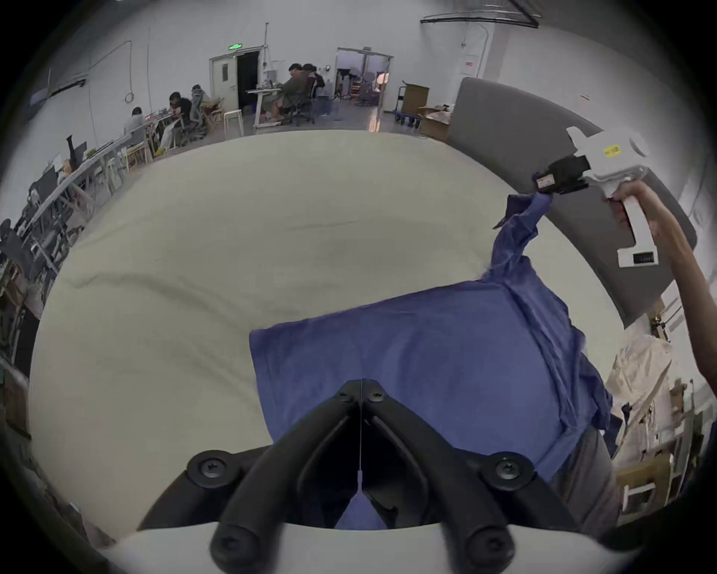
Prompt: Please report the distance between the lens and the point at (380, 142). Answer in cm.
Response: It's roughly 86.4 centimeters from the lens.

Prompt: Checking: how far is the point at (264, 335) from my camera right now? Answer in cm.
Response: Its depth is about 24.3 centimeters.

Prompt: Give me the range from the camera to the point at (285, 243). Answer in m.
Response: 0.351 meters from the camera.

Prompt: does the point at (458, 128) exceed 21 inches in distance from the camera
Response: Yes

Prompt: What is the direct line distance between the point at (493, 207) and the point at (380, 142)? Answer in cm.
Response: About 62.0 centimeters apart.

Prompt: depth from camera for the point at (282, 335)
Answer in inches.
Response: Around 9.7 inches.

